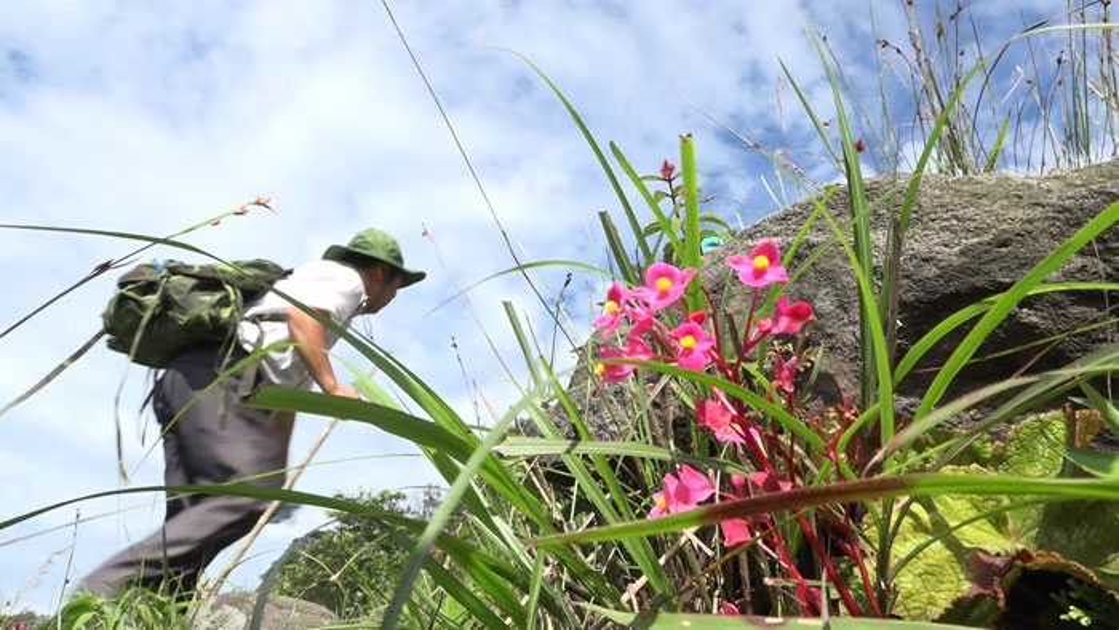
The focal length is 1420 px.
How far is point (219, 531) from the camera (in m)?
4.267
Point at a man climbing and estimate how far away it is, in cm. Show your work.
Location: (240, 427)
Opposite edges: (109, 597), (374, 229)
Size in pixels = √((374 − 109)² + (597 − 229)²) = 453 px
Physical size ≈ 141.3 cm
Depth = focal length × physical size ÷ size in pixels = 1420 × 141.3 ÷ 453 = 442.9 cm
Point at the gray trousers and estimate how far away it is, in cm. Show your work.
Location: (197, 461)
Opposite edges: (155, 589), (238, 374)
Size in pixels = √((238 − 155)² + (589 − 374)²) = 230 px
Physical size ≈ 70.6 cm
Depth = focal length × physical size ÷ size in pixels = 1420 × 70.6 ÷ 230 = 435.9 cm
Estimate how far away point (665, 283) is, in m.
2.300
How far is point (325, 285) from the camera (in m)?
4.691
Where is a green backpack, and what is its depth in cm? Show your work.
Location: (183, 306)
Opposite edges: (104, 333), (288, 271)
Size in pixels = √((288 − 104)² + (333 − 271)²) = 194 px
Physical size ≈ 61.0 cm
Depth = focal length × physical size ÷ size in pixels = 1420 × 61.0 ÷ 194 = 446.5 cm
